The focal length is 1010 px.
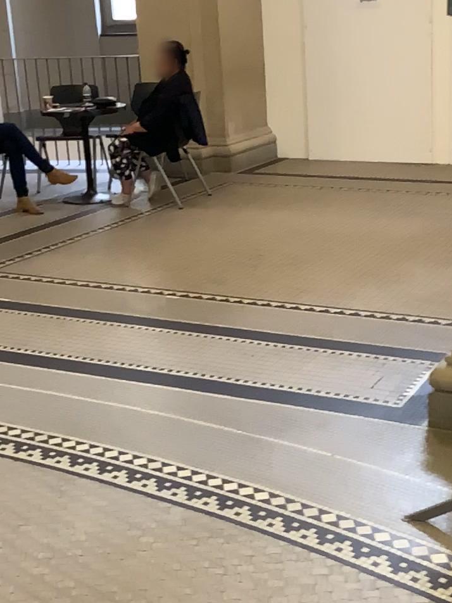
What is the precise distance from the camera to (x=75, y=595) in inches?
106

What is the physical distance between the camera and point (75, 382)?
422 cm

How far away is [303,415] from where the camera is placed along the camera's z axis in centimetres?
371

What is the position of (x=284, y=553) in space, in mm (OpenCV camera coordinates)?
(162, 689, 2805)

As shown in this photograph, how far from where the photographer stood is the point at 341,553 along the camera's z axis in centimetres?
278

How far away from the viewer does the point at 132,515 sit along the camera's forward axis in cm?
308

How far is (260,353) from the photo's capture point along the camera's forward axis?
14.3ft

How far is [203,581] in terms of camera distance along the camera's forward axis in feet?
8.86

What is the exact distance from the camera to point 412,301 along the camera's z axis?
4.74 meters

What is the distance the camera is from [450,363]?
354 centimetres
